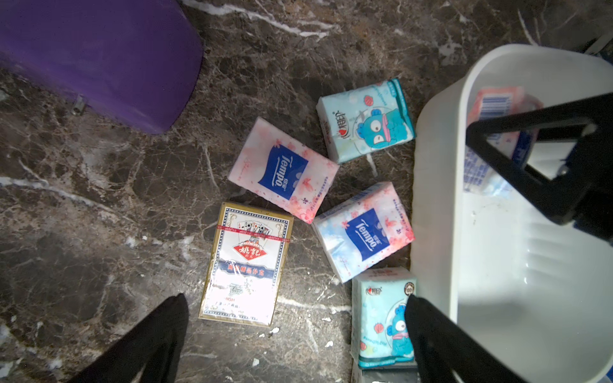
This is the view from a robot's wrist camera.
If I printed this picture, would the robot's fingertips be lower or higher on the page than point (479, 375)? Higher
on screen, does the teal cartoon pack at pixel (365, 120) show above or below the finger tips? Above
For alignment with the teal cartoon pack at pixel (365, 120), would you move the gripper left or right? Right
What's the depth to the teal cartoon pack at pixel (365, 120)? 174 mm
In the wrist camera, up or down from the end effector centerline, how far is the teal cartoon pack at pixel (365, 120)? Up by 54 mm
